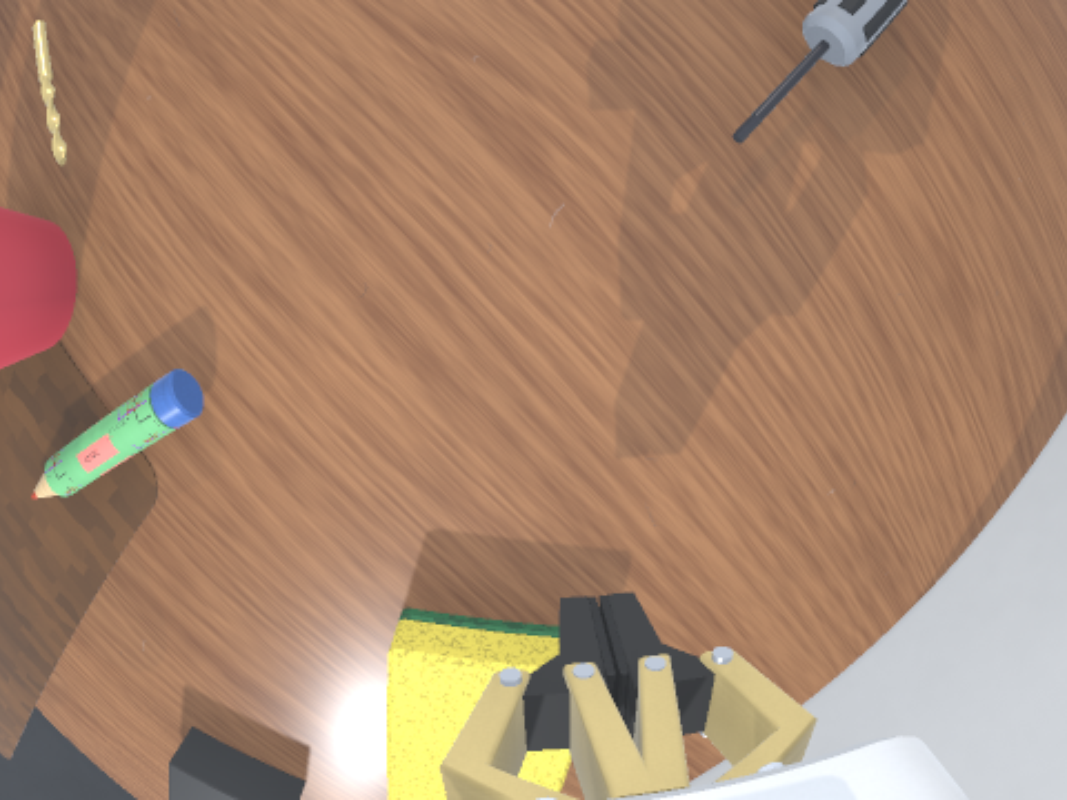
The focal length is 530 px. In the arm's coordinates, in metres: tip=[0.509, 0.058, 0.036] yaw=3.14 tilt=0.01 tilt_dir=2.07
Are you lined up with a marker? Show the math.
Marker: at (123, 434)
Where the gripper would land: (581, 561)
Offset right in the image ≈ -0.147 m
Offset up in the image ≈ 0.055 m
Image right, in the arm's axes = (cos(yaw), sin(yaw)) = (cos(3.14), sin(3.14)) = (-1.000, 0.002)
Image up, in the arm's axes = (-sin(yaw), cos(yaw)) = (-0.002, -1.000)
Move = offset right * image right + offset up * image up = -0.147 * (-1.000, 0.002) + 0.055 * (-0.002, -1.000) = (0.147, -0.055) m
Goal = tip + move = (0.509, 0.058) + (0.147, -0.055) = (0.656, 0.003) m
Length of the move = sqrt(0.147^2 + (-0.055)^2) = 0.157 m
Lined up (within 0.02 m)? 0.157 >= 0.02, so no
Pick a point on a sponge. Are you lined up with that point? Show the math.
Sponge: at (447, 690)
Where the gripper would land: (581, 561)
Offset right in the image ≈ -0.045 m
Offset up in the image ≈ -0.031 m
Image right, in the arm's axes = (cos(yaw), sin(yaw)) = (cos(3.14), sin(3.14)) = (-1.000, 0.002)
Image up, in the arm's axes = (-sin(yaw), cos(yaw)) = (-0.002, -1.000)
Move = offset right * image right + offset up * image up = -0.045 * (-1.000, 0.002) + (-0.031) * (-0.002, -1.000) = (0.045, 0.031) m
Goal = tip + move = (0.509, 0.058) + (0.045, 0.031) = (0.554, 0.089) m
Length of the move = sqrt(0.045^2 + 0.031^2) = 0.055 m
Lined up (within 0.02 m)? 0.055 >= 0.02, so no
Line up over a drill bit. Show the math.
Drill bit: at (47, 90)
Where the gripper would land: (581, 561)
Offset right in the image ≈ -0.198 m
Offset up in the image ≈ 0.192 m
Image right, in the arm's axes = (cos(yaw), sin(yaw)) = (cos(3.14), sin(3.14)) = (-1.000, 0.002)
Image up, in the arm's axes = (-sin(yaw), cos(yaw)) = (-0.002, -1.000)
Move = offset right * image right + offset up * image up = -0.198 * (-1.000, 0.002) + 0.192 * (-0.002, -1.000) = (0.198, -0.192) m
Goal = tip + move = (0.509, 0.058) + (0.198, -0.192) = (0.707, -0.134) m
Length of the move = sqrt(0.198^2 + (-0.192)^2) = 0.276 m
Lined up before the move (within 0.02 m)? 0.276 >= 0.02, so no
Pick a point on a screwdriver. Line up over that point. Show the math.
Screwdriver: at (834, 41)
Where the gripper would land: (581, 561)
Offset right in the image ≈ 0.086 m
Offset up in the image ≈ 0.168 m
Image right, in the arm's axes = (cos(yaw), sin(yaw)) = (cos(3.14), sin(3.14)) = (-1.000, 0.002)
Image up, in the arm's axes = (-sin(yaw), cos(yaw)) = (-0.002, -1.000)
Move = offset right * image right + offset up * image up = 0.086 * (-1.000, 0.002) + 0.168 * (-0.002, -1.000) = (-0.086, -0.168) m
Goal = tip + move = (0.509, 0.058) + (-0.086, -0.168) = (0.423, -0.110) m
Length of the move = sqrt((-0.086)^2 + (-0.168)^2) = 0.189 m
Lined up before the move (within 0.02 m)? 0.189 >= 0.02, so no
